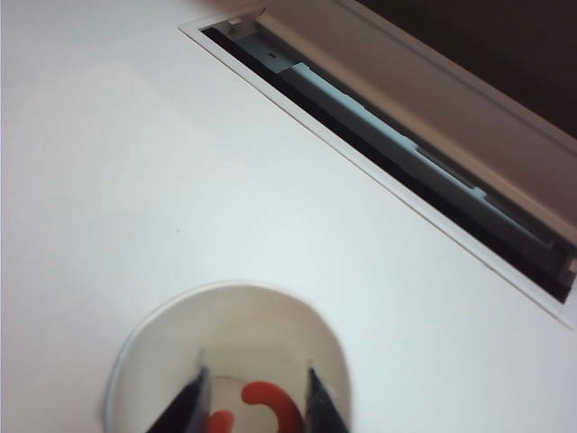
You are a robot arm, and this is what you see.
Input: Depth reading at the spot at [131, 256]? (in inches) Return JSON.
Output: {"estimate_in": 9.2}
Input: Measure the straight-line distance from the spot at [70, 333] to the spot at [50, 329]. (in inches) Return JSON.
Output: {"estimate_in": 0.4}
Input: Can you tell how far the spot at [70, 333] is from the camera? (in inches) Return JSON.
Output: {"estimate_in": 7.9}
